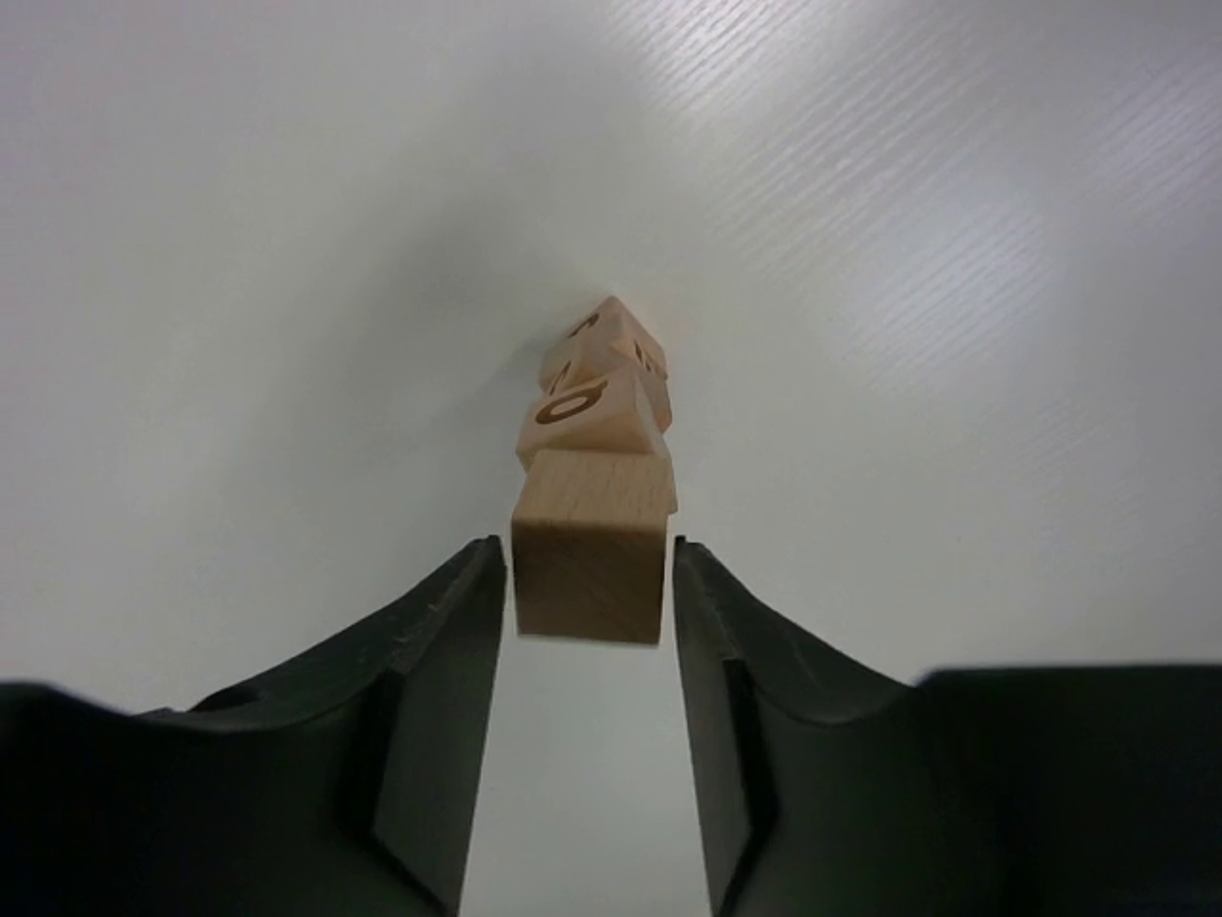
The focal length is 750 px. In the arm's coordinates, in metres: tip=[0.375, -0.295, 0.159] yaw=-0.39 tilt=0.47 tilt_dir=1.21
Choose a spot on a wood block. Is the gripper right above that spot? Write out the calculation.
Wood block: pixel (587, 526)
Where the gripper would land: (584, 552)
Error right in the picture ≈ 0.001 m
Error up in the picture ≈ 0.010 m
Picture right, in the arm's axes = (cos(yaw), sin(yaw)) = (cos(-0.39), sin(-0.39)) = (0.925, -0.380)
Picture up, in the arm's axes = (-sin(yaw), cos(yaw)) = (0.380, 0.925)
Move = error right × picture right + error up × picture up = 0.001 × (0.925, -0.380) + 0.010 × (0.380, 0.925) = (0.005, 0.009) m
Target = tip + move = (0.375, -0.295) + (0.005, 0.009) = (0.380, -0.286) m
Length of the move = √(0.005² + 0.009²) = 0.010 m
Lined up (within 0.02 m)? 0.010 < 0.02, so yes
